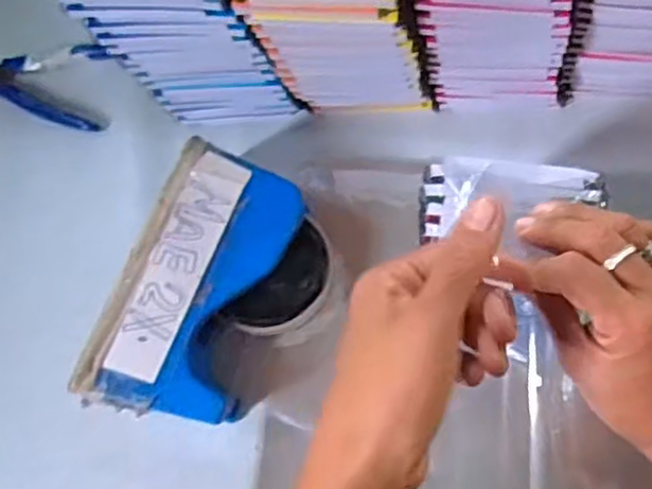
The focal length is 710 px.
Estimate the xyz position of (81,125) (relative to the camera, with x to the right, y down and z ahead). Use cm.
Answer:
(-17.3, -9.0, 57.0)

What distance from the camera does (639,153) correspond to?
49.7 centimetres

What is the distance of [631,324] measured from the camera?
0.942 ft

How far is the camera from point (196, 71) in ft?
1.614

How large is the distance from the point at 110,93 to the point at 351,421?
15.17 inches

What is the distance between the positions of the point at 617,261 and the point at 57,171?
421 millimetres

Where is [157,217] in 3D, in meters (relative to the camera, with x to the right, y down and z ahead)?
(-0.095, -0.018, 0.457)

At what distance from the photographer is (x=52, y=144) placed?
22.50 inches

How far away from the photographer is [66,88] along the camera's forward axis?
1.894ft

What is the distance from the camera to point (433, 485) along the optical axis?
19.47 inches

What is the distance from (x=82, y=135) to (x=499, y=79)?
1.019 feet

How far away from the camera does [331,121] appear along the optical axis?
52.7cm

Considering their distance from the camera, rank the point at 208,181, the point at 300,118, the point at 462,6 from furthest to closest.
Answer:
the point at 300,118
the point at 208,181
the point at 462,6

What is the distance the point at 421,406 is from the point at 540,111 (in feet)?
0.996

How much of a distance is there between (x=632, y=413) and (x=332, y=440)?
142 mm

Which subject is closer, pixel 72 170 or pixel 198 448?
pixel 198 448

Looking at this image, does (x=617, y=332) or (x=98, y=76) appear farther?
(x=98, y=76)

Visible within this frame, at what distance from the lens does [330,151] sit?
20.90 inches

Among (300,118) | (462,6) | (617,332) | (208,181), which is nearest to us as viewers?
(617,332)

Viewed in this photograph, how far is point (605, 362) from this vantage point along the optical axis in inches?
12.02

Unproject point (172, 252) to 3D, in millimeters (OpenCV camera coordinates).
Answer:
(-86, 3, 455)

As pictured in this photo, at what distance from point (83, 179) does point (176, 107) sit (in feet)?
0.296

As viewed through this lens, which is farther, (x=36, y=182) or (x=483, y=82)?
(x=36, y=182)
